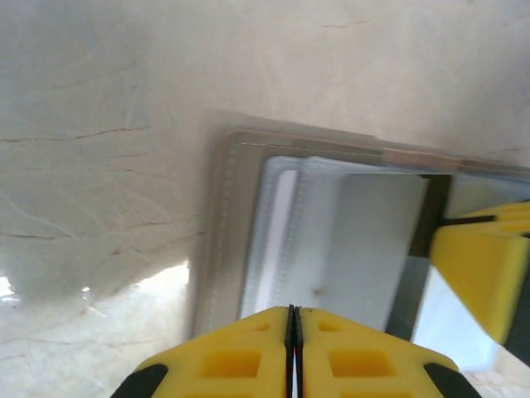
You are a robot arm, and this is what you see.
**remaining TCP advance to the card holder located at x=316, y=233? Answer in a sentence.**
Looking down the gripper's axis, the fingertips are behind the card holder located at x=316, y=233 by 35 millimeters.

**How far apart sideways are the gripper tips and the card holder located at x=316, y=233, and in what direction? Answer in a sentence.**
The side-to-side move that centers the gripper on the card holder located at x=316, y=233 is 7 millimeters to the right.

